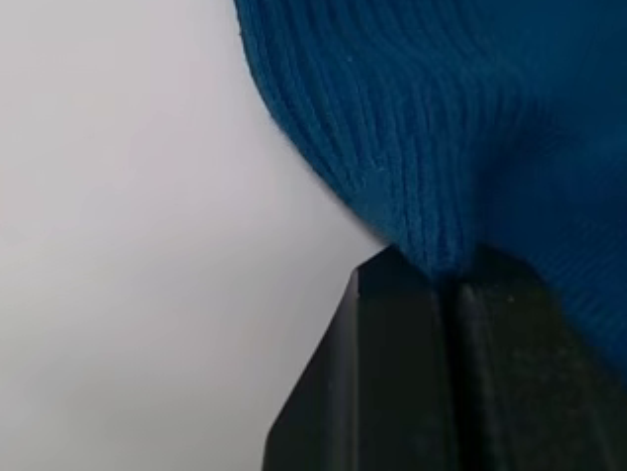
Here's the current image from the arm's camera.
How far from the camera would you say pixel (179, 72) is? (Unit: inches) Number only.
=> 4.3
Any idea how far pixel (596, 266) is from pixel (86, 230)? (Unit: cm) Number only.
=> 6.6
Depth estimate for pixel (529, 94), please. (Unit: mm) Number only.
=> 107
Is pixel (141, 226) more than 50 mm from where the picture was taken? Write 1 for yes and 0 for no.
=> 1
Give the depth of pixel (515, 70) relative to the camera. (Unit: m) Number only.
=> 0.110
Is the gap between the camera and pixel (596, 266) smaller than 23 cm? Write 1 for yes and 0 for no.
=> 1
